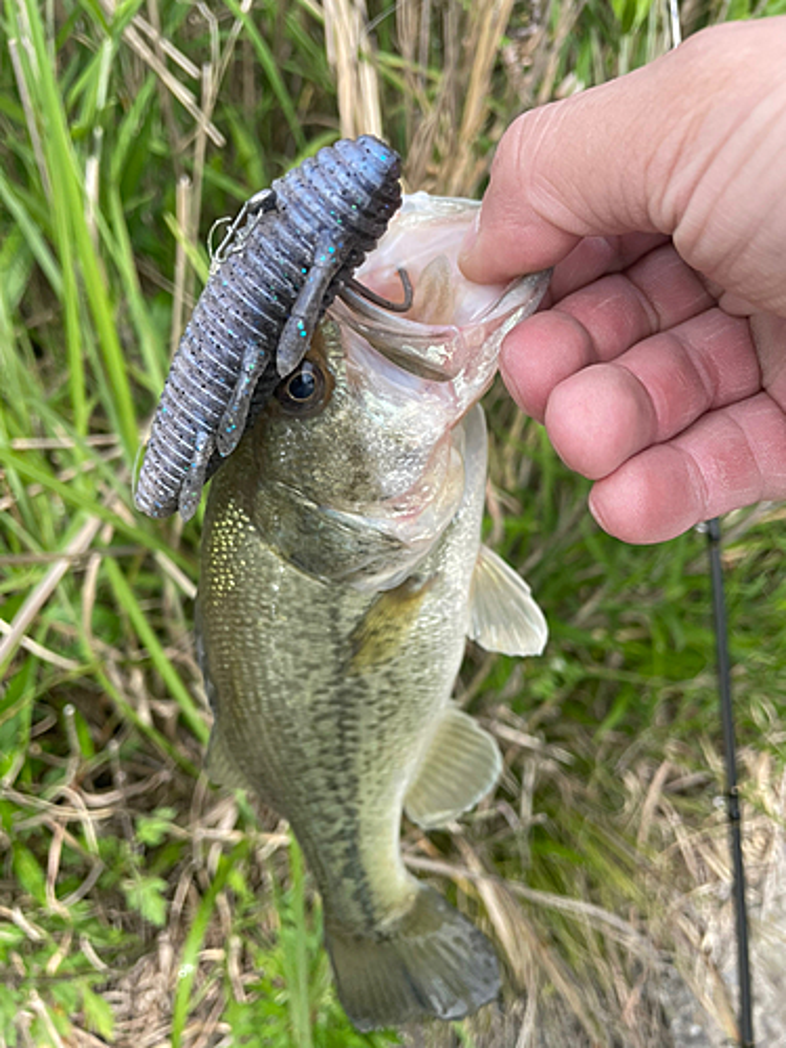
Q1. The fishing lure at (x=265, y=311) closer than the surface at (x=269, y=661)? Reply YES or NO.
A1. YES

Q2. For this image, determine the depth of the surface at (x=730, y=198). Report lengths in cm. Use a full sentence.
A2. Seen from the camera, the surface at (x=730, y=198) lies at a depth of 22.0 centimeters.

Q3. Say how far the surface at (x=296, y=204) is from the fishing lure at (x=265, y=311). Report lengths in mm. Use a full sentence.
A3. A straight line from the surface at (x=296, y=204) to the fishing lure at (x=265, y=311) would be 23 millimeters long.

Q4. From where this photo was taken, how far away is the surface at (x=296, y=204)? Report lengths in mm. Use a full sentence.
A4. The camera is separated from the surface at (x=296, y=204) by 196 millimeters.

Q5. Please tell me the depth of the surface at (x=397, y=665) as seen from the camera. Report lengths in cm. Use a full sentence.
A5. From the viewpoint of this photo, the surface at (x=397, y=665) is 30.0 centimeters away.

